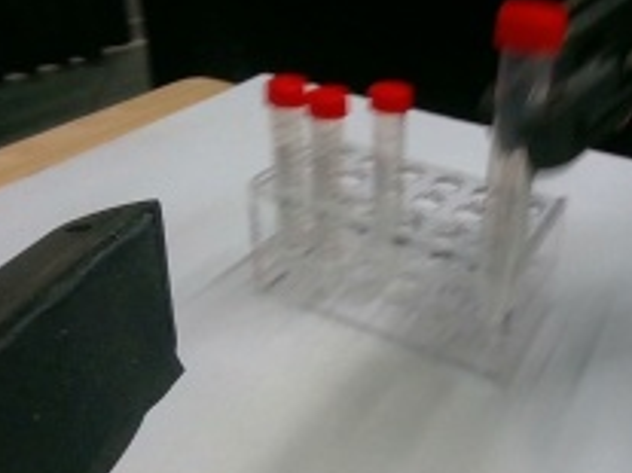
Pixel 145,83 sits 245 cm from the camera.
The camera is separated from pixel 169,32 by 157 cm.
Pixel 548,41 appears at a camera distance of 19 cm.
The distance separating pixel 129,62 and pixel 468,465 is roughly 258 cm.
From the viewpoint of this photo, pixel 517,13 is 19 cm away.
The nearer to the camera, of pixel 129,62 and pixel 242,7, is pixel 242,7.
